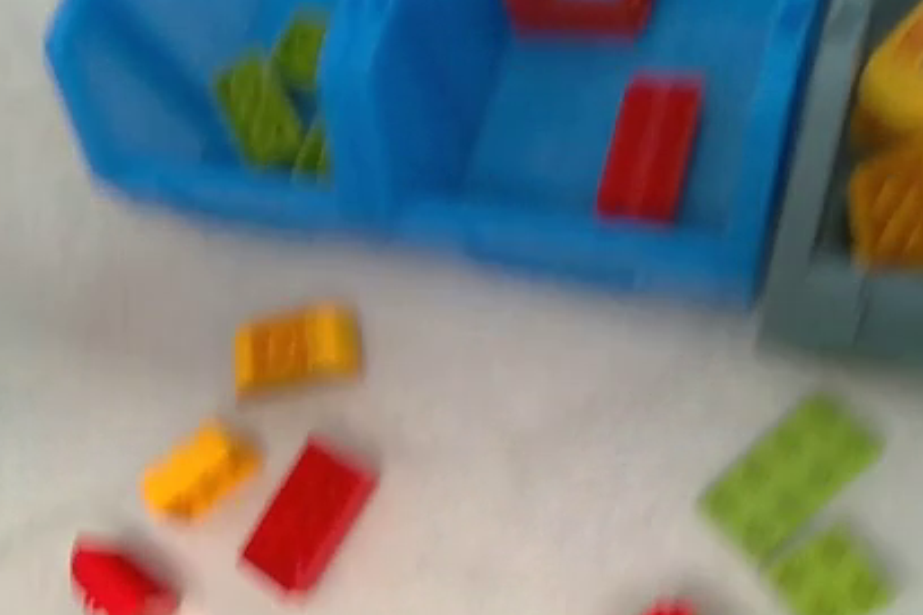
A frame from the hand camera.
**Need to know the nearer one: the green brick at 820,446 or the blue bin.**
the green brick

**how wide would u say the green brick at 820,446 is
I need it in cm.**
roughly 3.2 centimetres

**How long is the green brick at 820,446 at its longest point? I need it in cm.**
roughly 6.3 centimetres

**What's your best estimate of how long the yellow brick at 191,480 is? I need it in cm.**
roughly 5.0 centimetres

